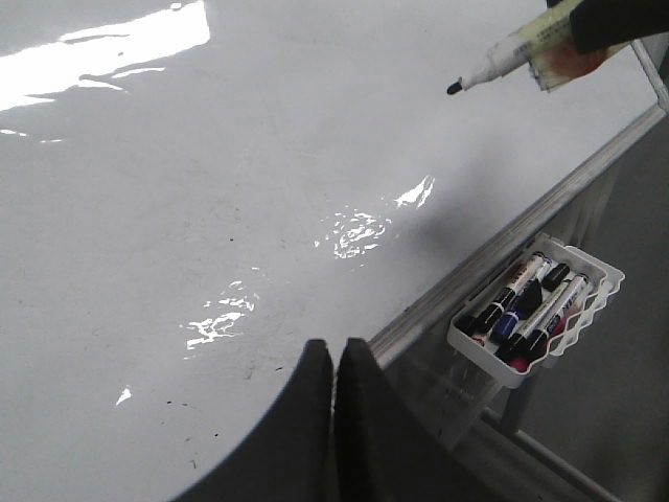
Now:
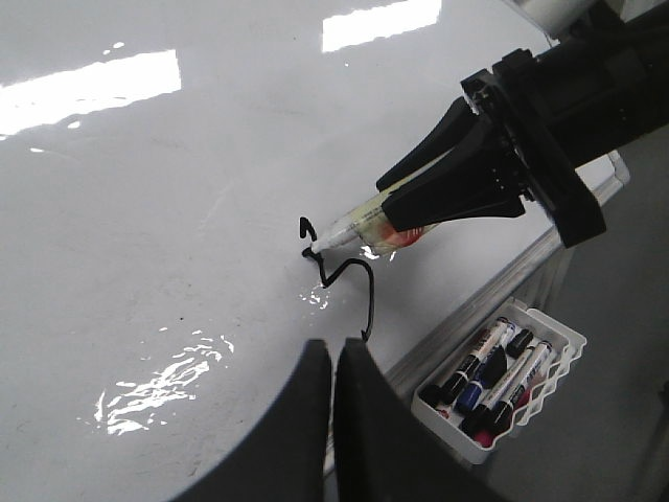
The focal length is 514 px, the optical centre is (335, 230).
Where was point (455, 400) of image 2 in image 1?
[490, 329]
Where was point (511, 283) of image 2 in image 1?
[548, 212]
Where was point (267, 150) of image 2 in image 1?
[303, 80]
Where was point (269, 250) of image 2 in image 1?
[309, 177]
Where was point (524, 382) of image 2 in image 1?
[560, 312]
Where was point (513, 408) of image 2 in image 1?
[549, 336]
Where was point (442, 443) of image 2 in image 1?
[478, 370]
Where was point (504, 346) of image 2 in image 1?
[540, 279]
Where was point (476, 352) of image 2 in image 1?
[511, 285]
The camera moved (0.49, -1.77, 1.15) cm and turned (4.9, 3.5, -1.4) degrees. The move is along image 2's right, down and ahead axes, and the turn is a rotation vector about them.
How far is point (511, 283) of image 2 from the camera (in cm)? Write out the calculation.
Match in image 1: (548, 212)
Lens distortion: small
With the camera's turn undone = (548, 212) rotated by (-4.9, -3.5, 1.4) degrees = (512, 261)
Disparity in y = 261 - 283 = -22 px
Pixels from centre = 261 - 230 = 31 px
Depth = (focal length * move down - pixels from centre * move ahead) / disparity = (514 * (-1.77) - 31 * 1.15) / (-22) = (-909.78 - 35.65) / (-22) = -945.43 / (-22) = 43.0 cm
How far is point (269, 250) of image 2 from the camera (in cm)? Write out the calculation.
Match in image 1: (309, 177)
Lens distortion: small
With the camera's turn undone = (309, 177) rotated by (-4.9, -3.5, 1.4) degrees = (278, 220)
Disparity in y = 220 - 250 = -30 px
Pixels from centre = 220 - 230 = -10 px
Depth = (focal length * move down - pixels from centre * move ahead) / disparity = (514 * (-1.77) - (-10) * 1.15) / (-30) = (-909.78 - (-11.5)) / (-30) = -898.28 / (-30) = 29.9 cm
